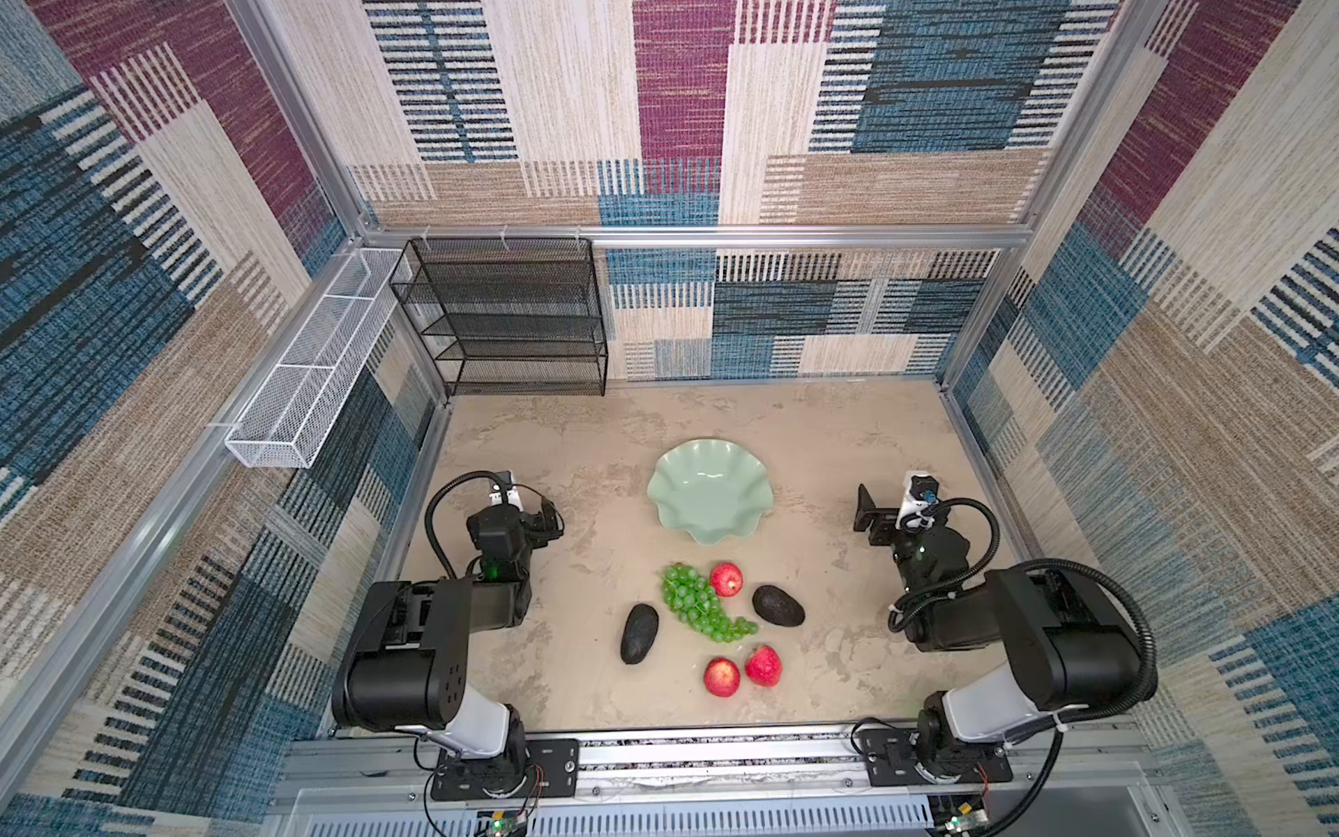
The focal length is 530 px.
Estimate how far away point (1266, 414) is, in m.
0.591
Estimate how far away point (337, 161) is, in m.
0.858
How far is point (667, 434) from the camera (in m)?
1.143
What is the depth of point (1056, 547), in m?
0.934
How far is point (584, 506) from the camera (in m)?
1.030
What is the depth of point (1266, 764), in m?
0.608
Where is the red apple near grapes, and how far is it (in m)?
(727, 579), 0.878 m
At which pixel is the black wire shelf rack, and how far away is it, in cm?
(496, 317), 112.2 cm
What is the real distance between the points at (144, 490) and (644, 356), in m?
0.854
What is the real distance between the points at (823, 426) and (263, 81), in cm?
110.0
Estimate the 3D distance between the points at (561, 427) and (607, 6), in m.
0.736
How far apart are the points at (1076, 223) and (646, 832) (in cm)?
113.0
